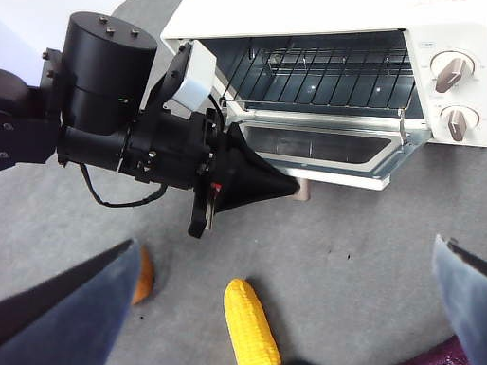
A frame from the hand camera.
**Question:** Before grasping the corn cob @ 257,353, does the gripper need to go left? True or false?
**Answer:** True

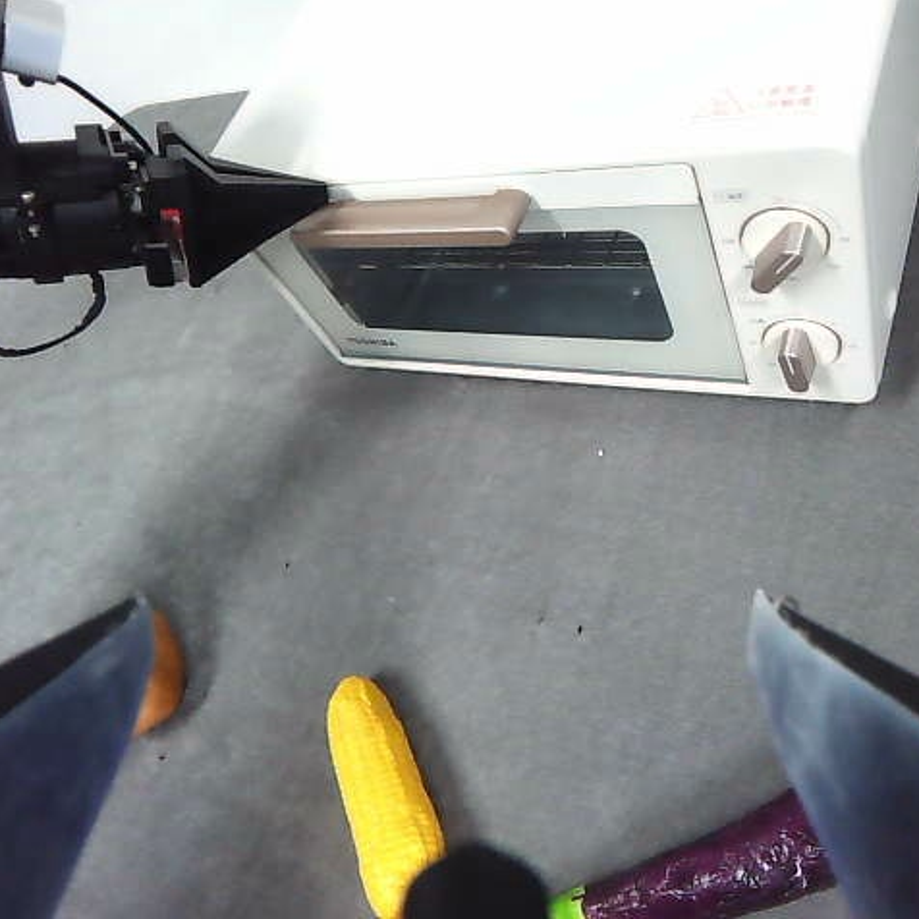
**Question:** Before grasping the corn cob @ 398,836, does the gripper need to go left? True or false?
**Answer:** True

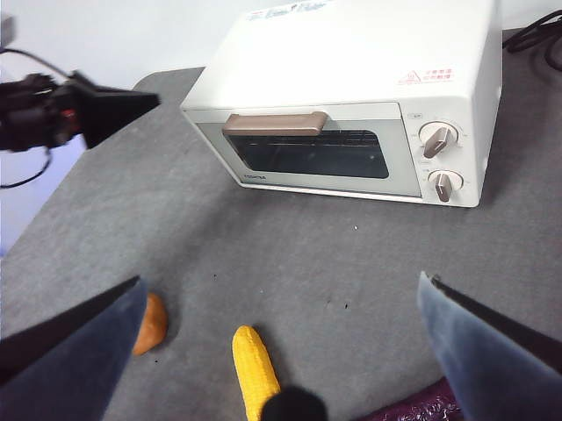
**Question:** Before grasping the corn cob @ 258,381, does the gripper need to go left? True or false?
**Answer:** True

